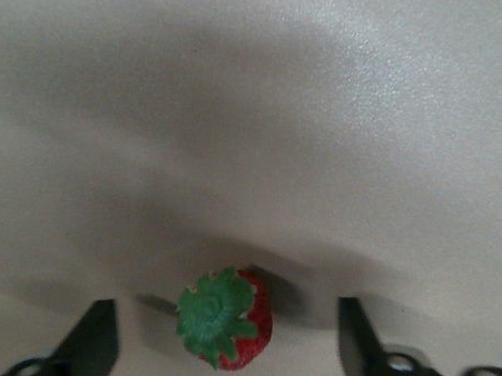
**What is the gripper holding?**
Nothing; its jaws are open.

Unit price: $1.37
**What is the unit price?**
The unit price is $1.37.

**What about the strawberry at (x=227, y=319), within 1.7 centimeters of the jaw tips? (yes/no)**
no

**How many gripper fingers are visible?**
There are two gripper fingers visible.

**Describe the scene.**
A red strawberry with a green leafy top sits on a plain, pale surface. The dark fingers of an open gripper are visible on either side of it at the bottom of the view. Soft shadows fall across the surface, and there is a shiny patch of light at the upper right.

